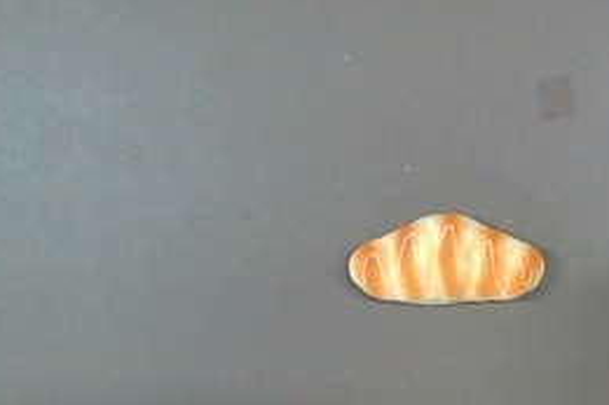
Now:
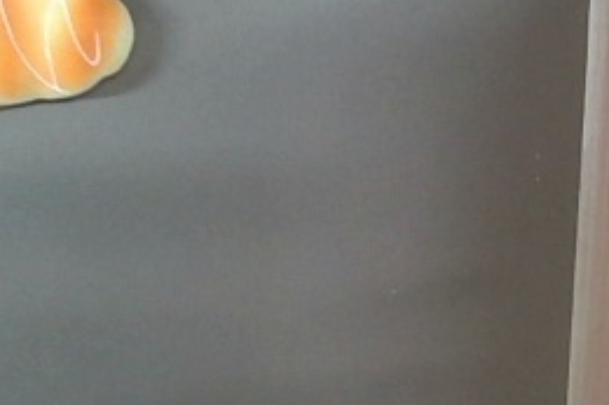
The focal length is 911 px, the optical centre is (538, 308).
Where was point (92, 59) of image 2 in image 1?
[526, 282]
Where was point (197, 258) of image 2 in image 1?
[551, 393]
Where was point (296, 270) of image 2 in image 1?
out of view
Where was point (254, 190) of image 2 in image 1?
[588, 358]
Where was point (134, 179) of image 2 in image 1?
[525, 346]
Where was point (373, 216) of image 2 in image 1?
out of view
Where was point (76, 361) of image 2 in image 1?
out of view
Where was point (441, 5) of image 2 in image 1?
out of view
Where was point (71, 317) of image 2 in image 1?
out of view
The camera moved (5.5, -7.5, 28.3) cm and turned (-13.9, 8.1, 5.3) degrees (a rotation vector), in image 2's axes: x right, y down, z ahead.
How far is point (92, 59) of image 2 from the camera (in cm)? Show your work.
Same point in image 1: (526, 282)
Lens distortion: small
Corrected for the turn = (526, 282) rotated by (13.9, -8.1, -5.3) degrees = (380, 60)
Parallax in x = 380 − 92 = 288 px
Pixels from centre = 380 − 538 = -158 px
Depth = (focal length × move right − pixels from centre × move ahead) ÷ parallax = (911 × 5.5 − (-158) × 28.3) ÷ 288 = (5010.5 − (-4471.4)) ÷ 288 = 9481.9 ÷ 288 = 32.9 cm
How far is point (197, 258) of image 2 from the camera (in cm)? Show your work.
Same point in image 1: (551, 393)
Lens distortion: small
Corrected for the turn = (551, 393) rotated by (13.9, -8.1, -5.3) degrees = (418, 175)
Parallax in x = 418 − 197 = 221 px
Pixels from centre = 418 − 538 = -120 px
Depth = (focal length × move right − pixels from centre × move ahead) ÷ parallax = (911 × 5.5 − (-120) × 28.3) ÷ 221 = (5010.5 − (-3396)) ÷ 221 = 8406.5 ÷ 221 = 38.0 cm
